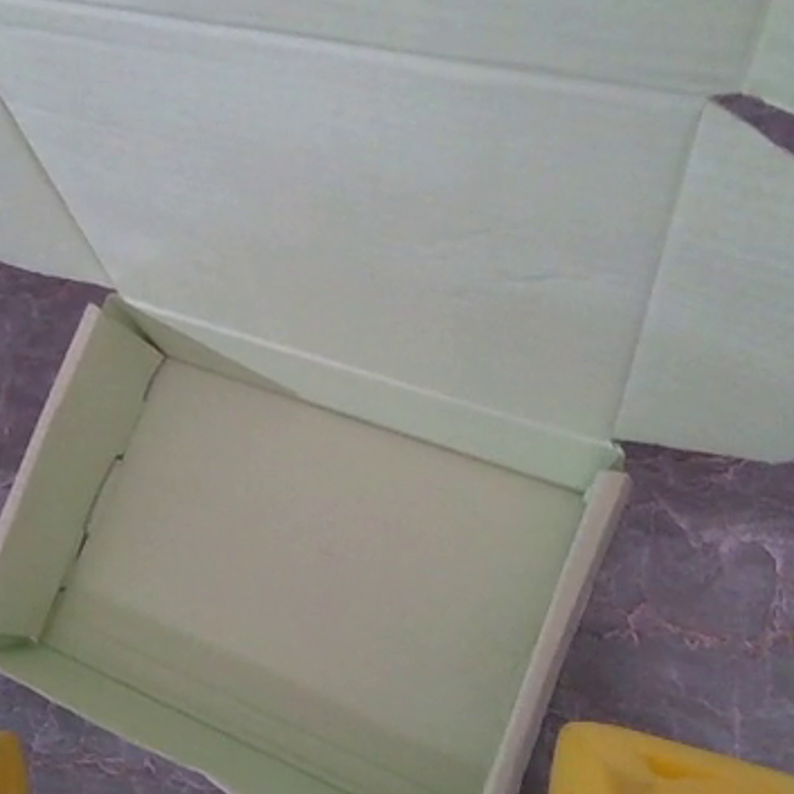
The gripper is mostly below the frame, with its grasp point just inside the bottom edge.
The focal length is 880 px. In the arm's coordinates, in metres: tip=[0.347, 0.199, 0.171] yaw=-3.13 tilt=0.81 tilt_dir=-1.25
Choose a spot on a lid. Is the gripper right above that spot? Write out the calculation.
Lid: pixel (340, 174)
Going straight down, the gripper lands at: (462, 734)
Offset right in the image ≈ -0.001 m
Offset up in the image ≈ 0.096 m
Image right, in the arm's axes = (cos(yaw), sin(yaw)) = (cos(-3.13), sin(-3.13)) = (-1.000, -0.012)
Image up, in the arm's axes = (-sin(yaw), cos(yaw)) = (0.012, -1.000)
Move = offset right × image right + offset up × image up = -0.001 × (-1.000, -0.012) + 0.096 × (0.012, -1.000) = (0.002, -0.096) m
New position = tip + move = (0.347, 0.199) + (0.002, -0.096) = (0.349, 0.103) m
Length of the move = √(0.002² + (-0.096)²) = 0.096 m
Lined up (within 0.02 m)? 0.096 ≥ 0.02, so no
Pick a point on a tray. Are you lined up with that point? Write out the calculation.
Tray: pixel (318, 579)
Going straight down, the gripper lands at: (462, 734)
Offset right in the image ≈ -0.039 m
Offset up in the image ≈ 0.042 m
Image right, in the arm's axes = (cos(yaw), sin(yaw)) = (cos(-3.13), sin(-3.13)) = (-1.000, -0.012)
Image up, in the arm's axes = (-sin(yaw), cos(yaw)) = (0.012, -1.000)
Move = offset right × image right + offset up × image up = -0.039 × (-1.000, -0.012) + 0.042 × (0.012, -1.000) = (0.040, -0.042) m
New position = tip + move = (0.347, 0.199) + (0.040, -0.042) = (0.387, 0.157) m
Length of the move = √(0.040² + (-0.042)²) = 0.058 m
Lined up (within 0.02 m)? 0.058 ≥ 0.02, so no
